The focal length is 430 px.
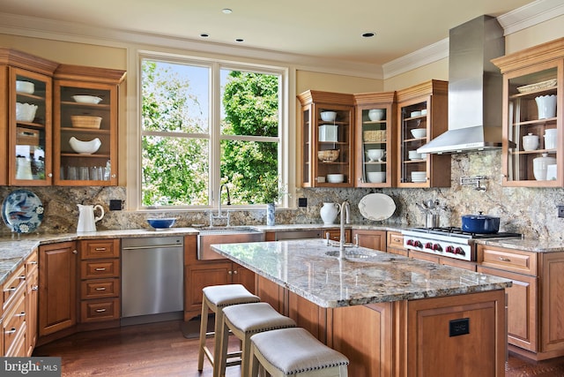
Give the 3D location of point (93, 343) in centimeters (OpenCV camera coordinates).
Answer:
(-162, 133, 367)

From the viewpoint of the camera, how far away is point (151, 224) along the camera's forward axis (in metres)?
4.45

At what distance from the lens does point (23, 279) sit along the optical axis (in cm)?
278

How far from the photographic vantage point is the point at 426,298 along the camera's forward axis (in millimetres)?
1809

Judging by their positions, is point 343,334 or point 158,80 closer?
point 343,334

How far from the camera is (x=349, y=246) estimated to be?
3029mm

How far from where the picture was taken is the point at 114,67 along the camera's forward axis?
14.9 ft

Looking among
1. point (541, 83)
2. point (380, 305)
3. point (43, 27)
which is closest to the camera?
point (380, 305)

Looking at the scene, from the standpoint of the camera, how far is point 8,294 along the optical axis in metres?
2.31

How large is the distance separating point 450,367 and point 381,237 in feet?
9.76

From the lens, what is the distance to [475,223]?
389cm

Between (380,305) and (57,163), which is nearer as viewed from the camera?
(380,305)

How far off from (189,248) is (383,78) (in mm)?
3584

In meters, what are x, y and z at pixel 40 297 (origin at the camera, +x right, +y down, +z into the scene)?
(-1.99, 0.90, 3.53)

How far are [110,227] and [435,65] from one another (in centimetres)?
412

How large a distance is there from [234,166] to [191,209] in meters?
0.76

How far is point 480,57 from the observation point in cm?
412

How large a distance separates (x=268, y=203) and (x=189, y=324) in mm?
1697

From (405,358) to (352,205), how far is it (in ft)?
13.1

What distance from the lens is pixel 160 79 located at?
4.84 metres

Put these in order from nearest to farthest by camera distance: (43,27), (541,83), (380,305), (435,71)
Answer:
(380,305) → (541,83) → (43,27) → (435,71)

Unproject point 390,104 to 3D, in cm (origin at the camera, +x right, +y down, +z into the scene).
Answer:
(131, -101, 513)

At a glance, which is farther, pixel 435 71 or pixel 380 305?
pixel 435 71
